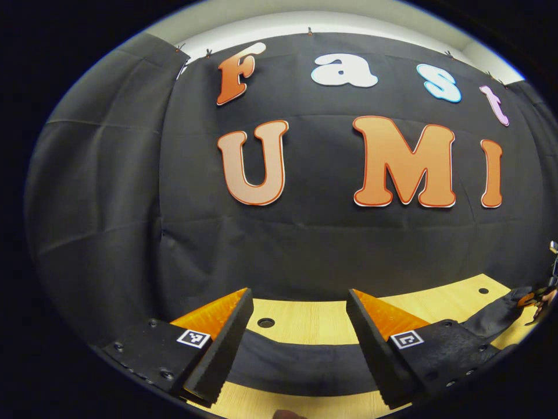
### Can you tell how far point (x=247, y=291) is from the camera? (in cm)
Around 13.5 centimeters.

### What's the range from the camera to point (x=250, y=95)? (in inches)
Around 19.5 inches.

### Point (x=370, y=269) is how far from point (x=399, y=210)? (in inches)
Around 8.7 inches.

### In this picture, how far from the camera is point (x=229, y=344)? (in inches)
Around 3.0 inches.

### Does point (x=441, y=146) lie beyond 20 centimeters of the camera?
Yes.

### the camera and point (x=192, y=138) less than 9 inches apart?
No.

